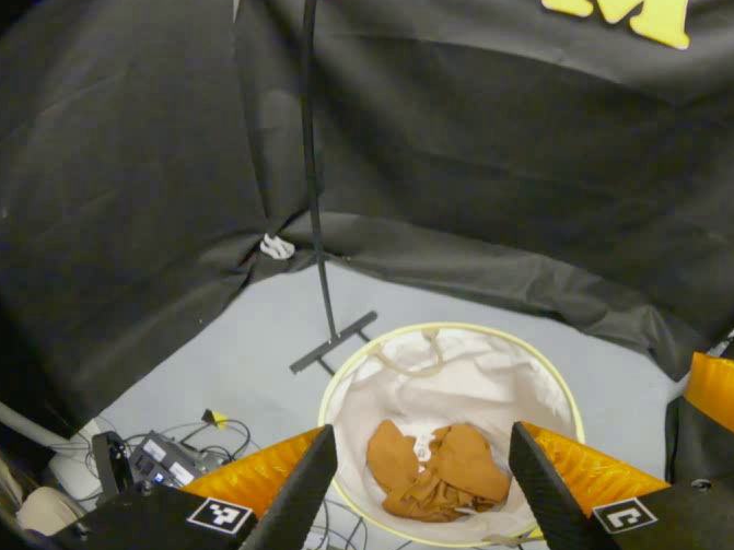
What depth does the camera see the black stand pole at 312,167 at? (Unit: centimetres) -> 56.6 cm
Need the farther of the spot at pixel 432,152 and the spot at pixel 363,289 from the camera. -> The spot at pixel 363,289
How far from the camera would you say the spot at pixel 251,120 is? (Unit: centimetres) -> 88.8 cm
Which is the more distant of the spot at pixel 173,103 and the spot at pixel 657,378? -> The spot at pixel 657,378
